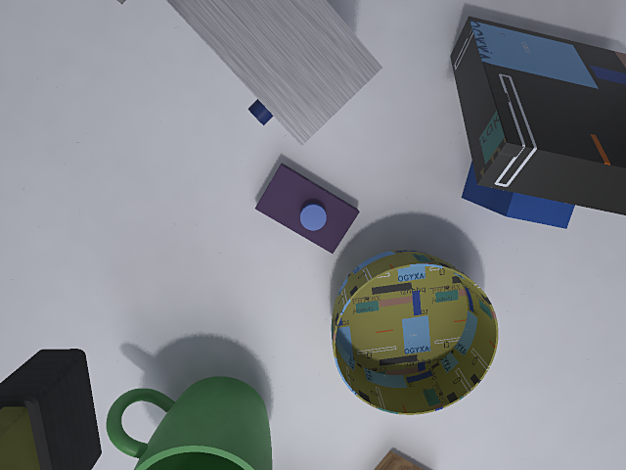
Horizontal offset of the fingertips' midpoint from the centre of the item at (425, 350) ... 123 mm
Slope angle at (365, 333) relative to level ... 0 deg
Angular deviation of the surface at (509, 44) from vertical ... 38 deg
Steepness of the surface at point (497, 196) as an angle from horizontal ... 90 deg
